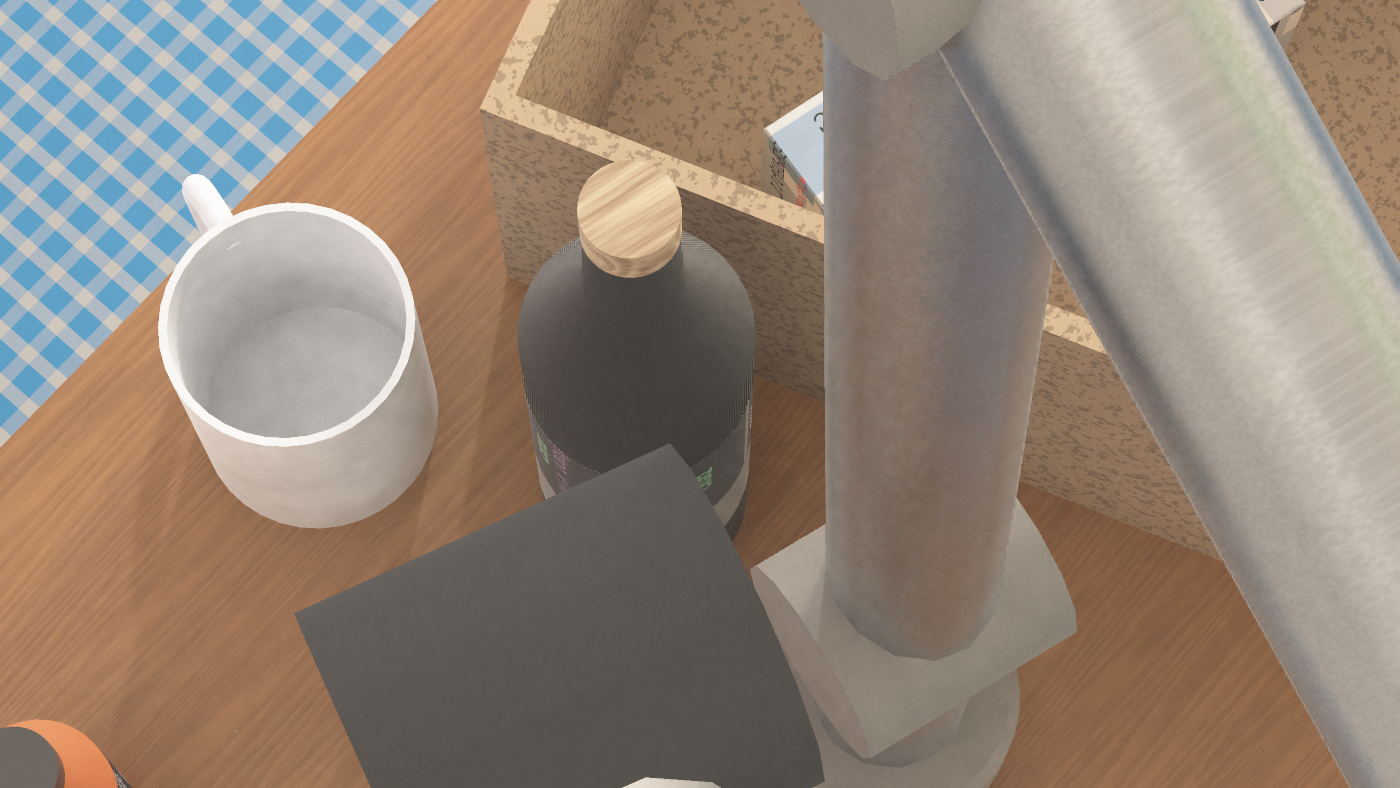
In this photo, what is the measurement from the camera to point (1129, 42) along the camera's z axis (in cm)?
59.2

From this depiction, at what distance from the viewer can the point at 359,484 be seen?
121.7 cm

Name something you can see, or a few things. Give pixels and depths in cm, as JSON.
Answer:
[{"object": "mug", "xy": [298, 359], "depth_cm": 127.1}]

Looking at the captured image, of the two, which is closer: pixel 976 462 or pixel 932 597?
pixel 976 462

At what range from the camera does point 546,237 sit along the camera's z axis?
1221 mm

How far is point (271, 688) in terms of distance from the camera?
1.24 m

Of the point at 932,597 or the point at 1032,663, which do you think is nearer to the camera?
the point at 932,597

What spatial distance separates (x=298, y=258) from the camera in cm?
122.5

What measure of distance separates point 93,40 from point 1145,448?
1247 millimetres

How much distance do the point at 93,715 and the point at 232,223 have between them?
195 millimetres

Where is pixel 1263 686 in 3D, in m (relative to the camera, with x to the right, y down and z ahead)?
(0.206, 0.107, 1.239)

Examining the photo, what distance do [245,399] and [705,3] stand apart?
0.23 m

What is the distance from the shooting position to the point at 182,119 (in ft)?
7.35

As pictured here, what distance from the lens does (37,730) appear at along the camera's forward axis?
112.7cm

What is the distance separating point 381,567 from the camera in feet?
4.11

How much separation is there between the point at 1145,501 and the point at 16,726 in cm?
40.5

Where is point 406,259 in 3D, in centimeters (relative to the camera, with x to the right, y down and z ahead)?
(-11.1, -5.1, 128.7)

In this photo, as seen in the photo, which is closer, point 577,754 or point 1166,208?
point 1166,208
